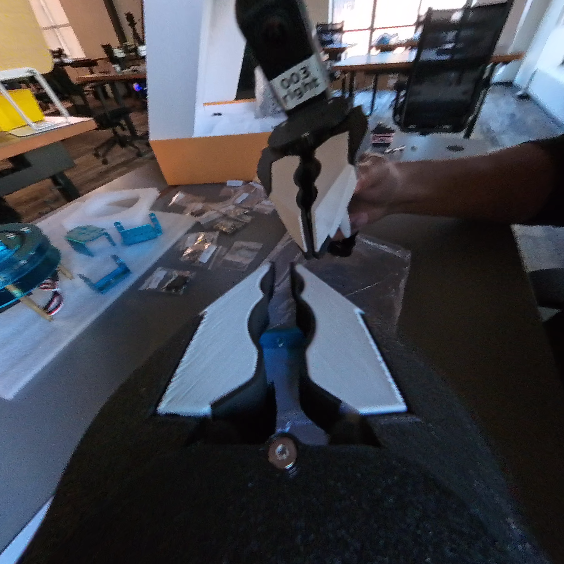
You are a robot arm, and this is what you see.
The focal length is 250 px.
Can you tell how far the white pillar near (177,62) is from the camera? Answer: Approx. 15.6 inches
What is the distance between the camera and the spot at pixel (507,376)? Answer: Approx. 8.0 inches
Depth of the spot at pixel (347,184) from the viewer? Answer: Approx. 6.2 inches
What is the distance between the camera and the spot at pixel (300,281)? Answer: Approx. 4.6 inches
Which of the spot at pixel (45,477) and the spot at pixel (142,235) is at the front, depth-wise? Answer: The spot at pixel (45,477)
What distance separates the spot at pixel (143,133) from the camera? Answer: Approx. 150.1 inches
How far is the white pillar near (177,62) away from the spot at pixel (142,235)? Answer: Approx. 10.6 inches
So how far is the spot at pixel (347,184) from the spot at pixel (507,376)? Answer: Approx. 8.1 inches
